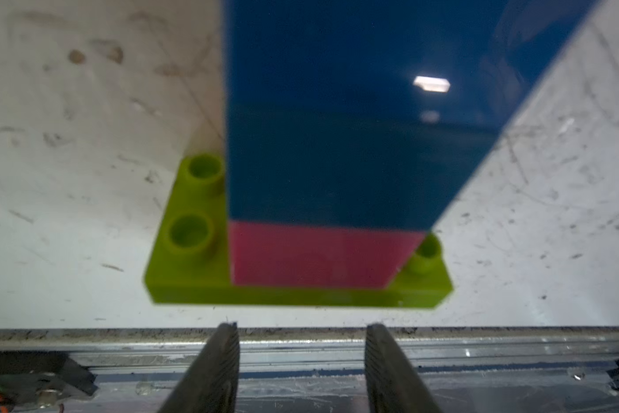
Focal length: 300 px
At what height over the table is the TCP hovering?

Around 26 millimeters

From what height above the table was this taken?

Around 57 millimeters

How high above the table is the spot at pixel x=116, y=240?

Around 0 millimeters

